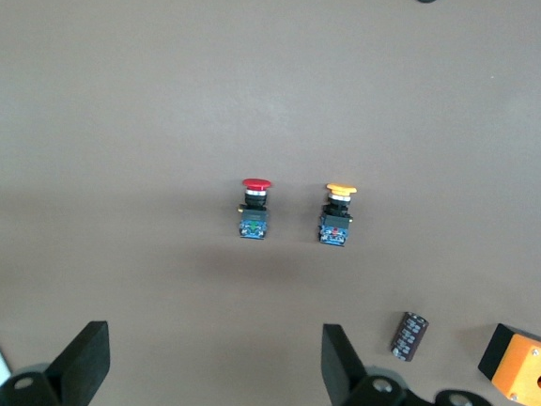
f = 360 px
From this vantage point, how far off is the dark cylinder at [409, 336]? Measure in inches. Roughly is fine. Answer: 20
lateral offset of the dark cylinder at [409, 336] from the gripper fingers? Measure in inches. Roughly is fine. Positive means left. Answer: -10
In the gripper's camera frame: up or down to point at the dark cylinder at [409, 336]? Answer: down
